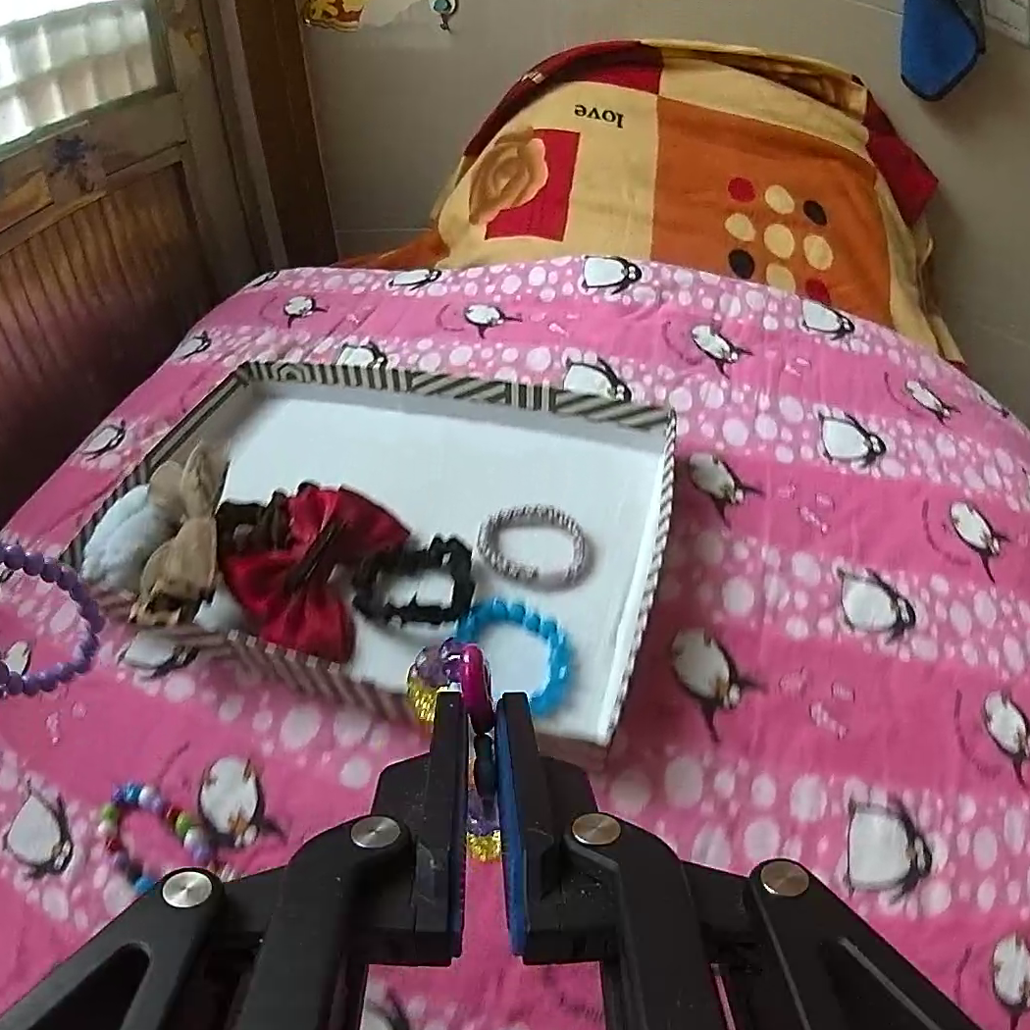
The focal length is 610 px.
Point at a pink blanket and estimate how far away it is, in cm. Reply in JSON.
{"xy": [845, 695], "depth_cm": 25.1}
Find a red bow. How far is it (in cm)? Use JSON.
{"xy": [283, 590], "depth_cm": 29.4}
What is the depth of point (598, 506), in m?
0.35
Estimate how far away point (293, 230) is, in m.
0.77
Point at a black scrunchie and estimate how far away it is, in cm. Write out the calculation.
Pixel: (447, 554)
Opposite edges: (353, 589), (472, 577)
Size in pixels = sqrt((472 - 353)**2 + (589 - 577)**2) = 120 px
True size ~ 6.2 cm
Depth = focal length * true size / size in pixels = 610 * 6.2 / 120 = 31.5 cm
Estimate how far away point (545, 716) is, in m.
0.26
